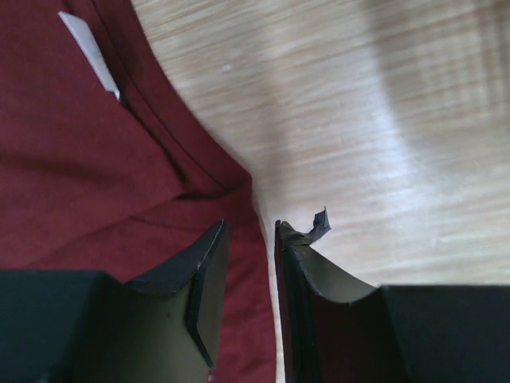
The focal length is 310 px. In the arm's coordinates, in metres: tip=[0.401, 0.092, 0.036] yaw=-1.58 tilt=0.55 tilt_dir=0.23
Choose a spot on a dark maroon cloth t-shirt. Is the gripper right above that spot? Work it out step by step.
Dark maroon cloth t-shirt: pixel (112, 185)
Spot straight below the gripper: (256, 212)
Gap right in the image ≈ -0.079 m
Gap up in the image ≈ 0.012 m
Image right, in the arm's axes = (cos(yaw), sin(yaw)) = (cos(-1.58), sin(-1.58)) = (-0.009, -1.000)
Image up, in the arm's axes = (-sin(yaw), cos(yaw)) = (1.000, -0.009)
Move = gap right × image right + gap up × image up = -0.079 × (-0.009, -1.000) + 0.012 × (1.000, -0.009) = (0.013, 0.079) m
Target = tip + move = (0.401, 0.092) + (0.013, 0.079) = (0.414, 0.171) m
Length of the move = √(0.013² + 0.079²) = 0.080 m
Lined up (within 0.02 m)? 0.080 ≥ 0.02, so no
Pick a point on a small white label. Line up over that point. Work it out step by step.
Small white label: pixel (78, 28)
Spot straight below the gripper: (256, 212)
Gap right in the image ≈ -0.080 m
Gap up in the image ≈ 0.089 m
Image right, in the arm's axes = (cos(yaw), sin(yaw)) = (cos(-1.58), sin(-1.58)) = (-0.009, -1.000)
Image up, in the arm's axes = (-sin(yaw), cos(yaw)) = (1.000, -0.009)
Move = gap right × image right + gap up × image up = -0.080 × (-0.009, -1.000) + 0.089 × (1.000, -0.009) = (0.090, 0.079) m
Target = tip + move = (0.401, 0.092) + (0.090, 0.079) = (0.491, 0.171) m
Length of the move = √(0.090² + 0.079²) = 0.120 m
Lined up already (within 0.02 m)? 0.120 ≥ 0.02, so no
